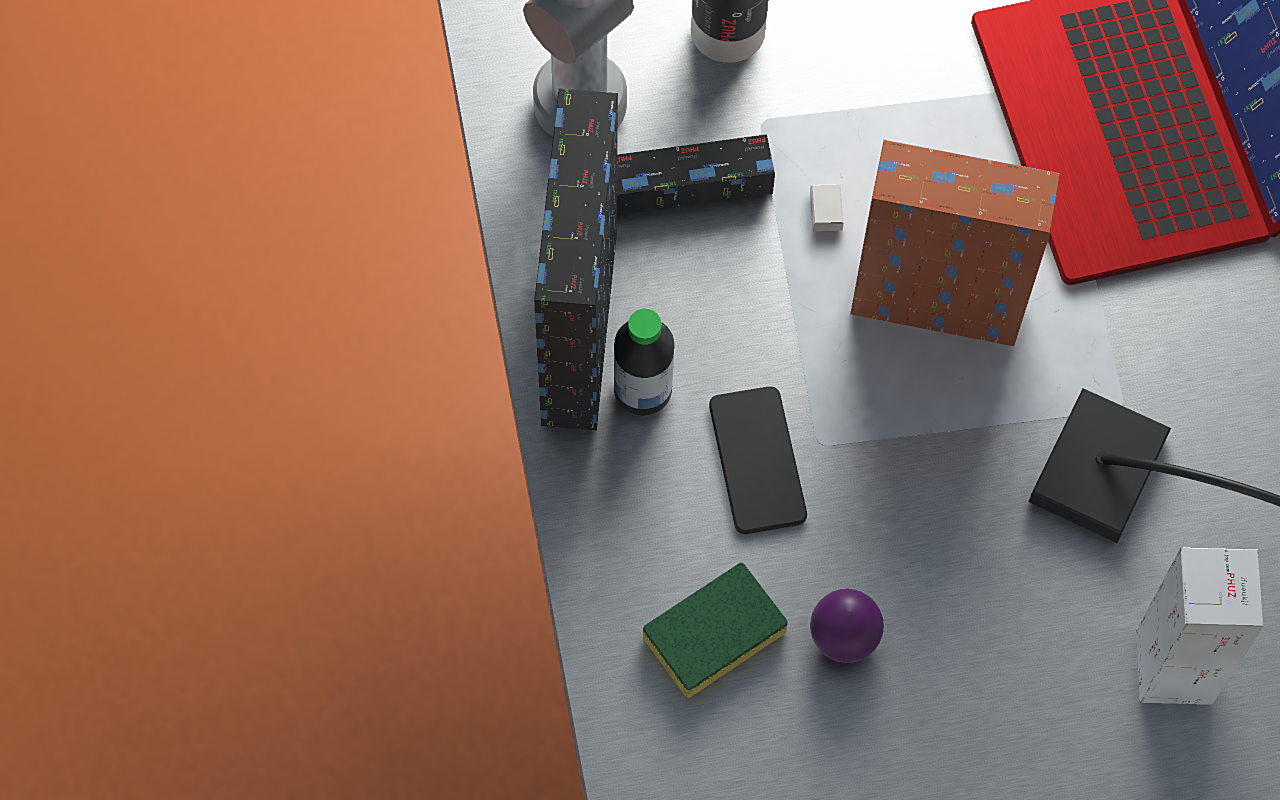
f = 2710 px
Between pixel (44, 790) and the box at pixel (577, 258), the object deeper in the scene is pixel (44, 790).
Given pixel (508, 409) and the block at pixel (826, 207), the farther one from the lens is pixel (508, 409).
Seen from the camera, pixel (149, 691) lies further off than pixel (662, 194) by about 0.49 m.
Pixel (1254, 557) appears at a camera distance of 2.29 m.
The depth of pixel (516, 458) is 3.25 m.
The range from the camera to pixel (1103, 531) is 2.51 m.
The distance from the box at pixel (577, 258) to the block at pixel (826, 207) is 0.39 m.
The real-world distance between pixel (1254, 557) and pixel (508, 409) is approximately 1.20 m.
